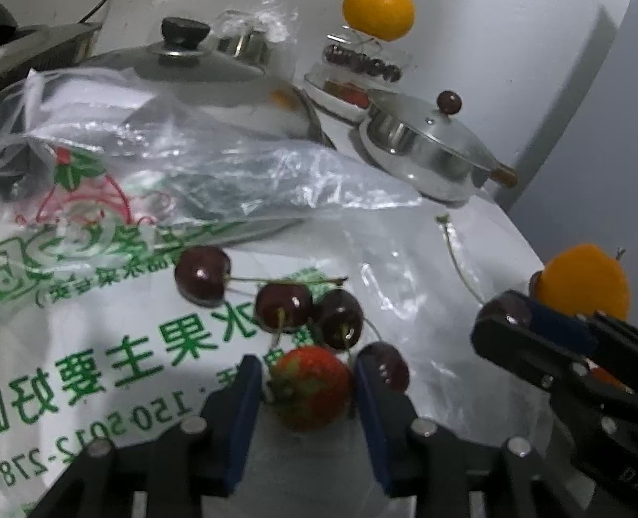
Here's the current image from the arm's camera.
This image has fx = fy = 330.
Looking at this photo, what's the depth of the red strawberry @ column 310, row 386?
11.0 cm

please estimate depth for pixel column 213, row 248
14.9 cm

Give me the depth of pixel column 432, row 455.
6.5 cm

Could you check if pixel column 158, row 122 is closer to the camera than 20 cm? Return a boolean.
true

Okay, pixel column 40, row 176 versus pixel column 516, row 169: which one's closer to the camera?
pixel column 40, row 176

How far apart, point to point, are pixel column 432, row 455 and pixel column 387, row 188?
12.6 cm

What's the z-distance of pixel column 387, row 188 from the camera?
15.8 cm

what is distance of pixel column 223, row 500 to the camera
8.9 cm

